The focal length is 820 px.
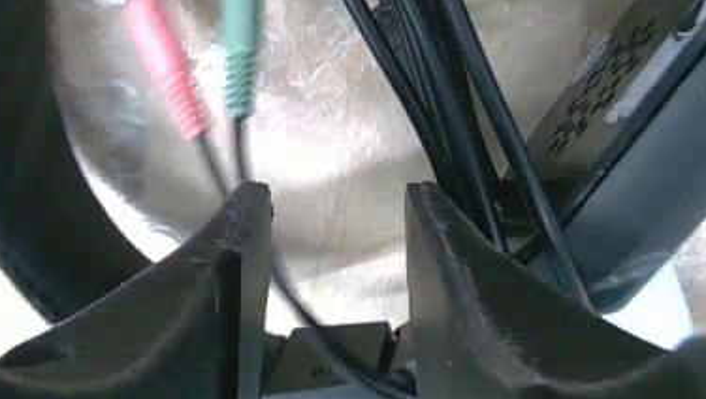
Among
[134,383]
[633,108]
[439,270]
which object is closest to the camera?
[134,383]

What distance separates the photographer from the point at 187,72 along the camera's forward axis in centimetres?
19.6

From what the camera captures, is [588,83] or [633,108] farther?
[588,83]

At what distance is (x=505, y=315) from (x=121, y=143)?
14.1cm

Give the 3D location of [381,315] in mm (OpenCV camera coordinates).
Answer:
(8, 31, 228)

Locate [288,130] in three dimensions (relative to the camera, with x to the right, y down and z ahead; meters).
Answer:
(-0.016, -0.017, 0.203)

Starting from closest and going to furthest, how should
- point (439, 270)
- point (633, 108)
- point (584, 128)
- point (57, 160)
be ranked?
point (439, 270)
point (633, 108)
point (584, 128)
point (57, 160)

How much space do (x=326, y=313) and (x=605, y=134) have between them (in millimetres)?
114

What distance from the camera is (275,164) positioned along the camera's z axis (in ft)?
0.680

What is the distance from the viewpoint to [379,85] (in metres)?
0.198

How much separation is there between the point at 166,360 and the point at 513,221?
9.1 centimetres

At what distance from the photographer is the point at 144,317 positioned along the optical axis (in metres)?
0.087

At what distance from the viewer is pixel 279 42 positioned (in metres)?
0.193

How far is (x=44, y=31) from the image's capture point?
179 millimetres

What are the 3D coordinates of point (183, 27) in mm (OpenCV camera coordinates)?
(-40, -41, 191)

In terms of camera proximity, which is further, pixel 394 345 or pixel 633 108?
pixel 394 345

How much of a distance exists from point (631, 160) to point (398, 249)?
0.319 ft

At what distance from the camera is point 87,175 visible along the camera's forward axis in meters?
0.208

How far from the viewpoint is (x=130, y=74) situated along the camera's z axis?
7.73 inches

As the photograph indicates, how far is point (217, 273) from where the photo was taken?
3.92 inches

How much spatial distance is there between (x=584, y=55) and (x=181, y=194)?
0.350ft

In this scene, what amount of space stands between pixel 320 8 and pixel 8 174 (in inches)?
3.07

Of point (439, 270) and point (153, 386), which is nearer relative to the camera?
point (153, 386)
